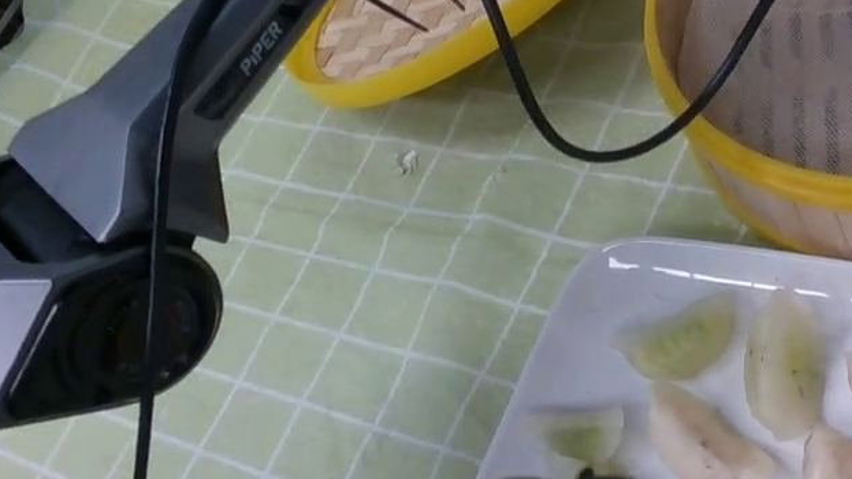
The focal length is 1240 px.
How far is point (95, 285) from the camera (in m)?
0.40
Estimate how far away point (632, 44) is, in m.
0.66
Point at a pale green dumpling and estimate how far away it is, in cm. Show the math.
Pixel: (677, 345)
Opposite edges: (634, 366), (734, 322)
Apparent size = √((734 − 634)² + (366 − 322)²) = 109 px
Real size ≈ 4.7 cm
Distance = focal length × real size ÷ apparent size = 1240 × 4.7 ÷ 109 = 53.5 cm
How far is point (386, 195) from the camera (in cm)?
68.7
